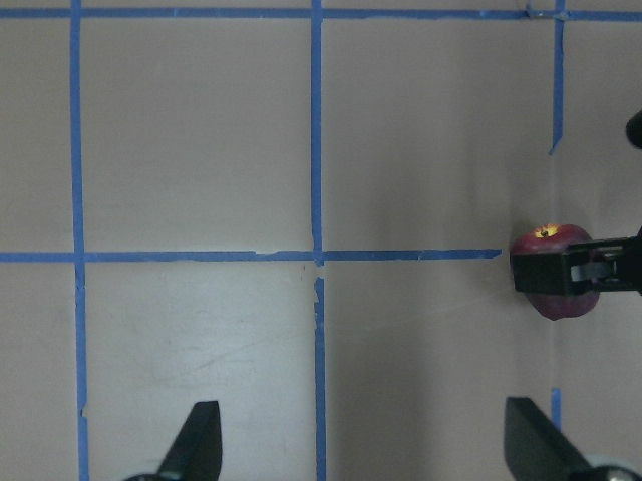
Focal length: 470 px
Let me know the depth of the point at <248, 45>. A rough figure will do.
It's 0.46 meters away.
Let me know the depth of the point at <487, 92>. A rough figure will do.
It's 0.47 meters away.
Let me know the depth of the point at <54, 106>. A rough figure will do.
It's 0.46 meters away.
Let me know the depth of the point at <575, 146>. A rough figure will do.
It's 0.47 meters away.
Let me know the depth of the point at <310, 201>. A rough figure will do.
It's 0.47 meters away.
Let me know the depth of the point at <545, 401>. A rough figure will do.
It's 0.48 meters away.
